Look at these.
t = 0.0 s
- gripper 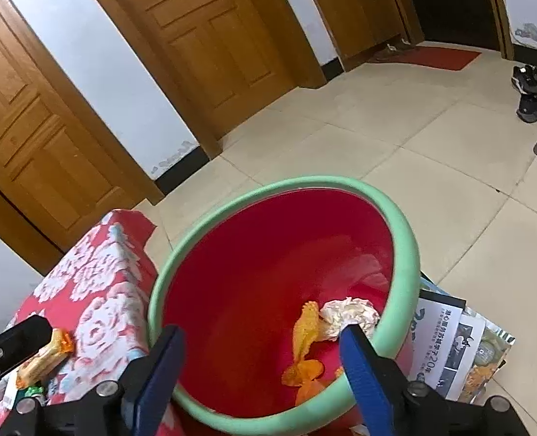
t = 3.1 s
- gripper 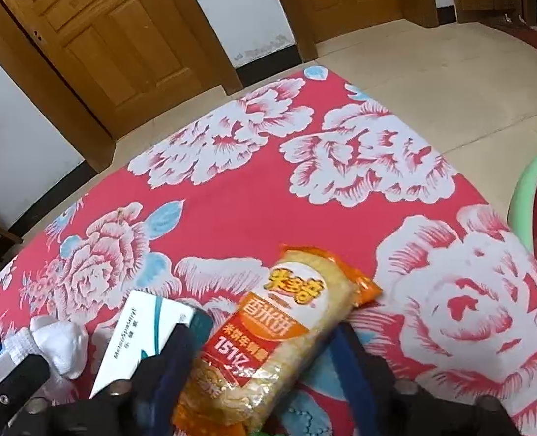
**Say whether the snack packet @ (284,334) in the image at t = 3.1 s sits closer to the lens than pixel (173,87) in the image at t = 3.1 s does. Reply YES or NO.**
YES

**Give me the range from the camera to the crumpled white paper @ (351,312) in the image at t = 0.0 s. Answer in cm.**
39.4 centimeters from the camera.

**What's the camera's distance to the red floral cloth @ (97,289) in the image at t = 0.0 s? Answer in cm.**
It's about 30.2 centimeters away.

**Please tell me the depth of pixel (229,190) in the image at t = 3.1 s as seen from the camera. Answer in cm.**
Its depth is about 20.5 centimeters.

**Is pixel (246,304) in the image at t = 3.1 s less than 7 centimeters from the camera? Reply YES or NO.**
NO

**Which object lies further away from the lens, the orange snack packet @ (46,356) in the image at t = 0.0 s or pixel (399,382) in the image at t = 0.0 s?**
It's the orange snack packet @ (46,356) in the image at t = 0.0 s.

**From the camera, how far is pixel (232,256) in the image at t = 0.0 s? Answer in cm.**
Depth: 34.8 centimeters.

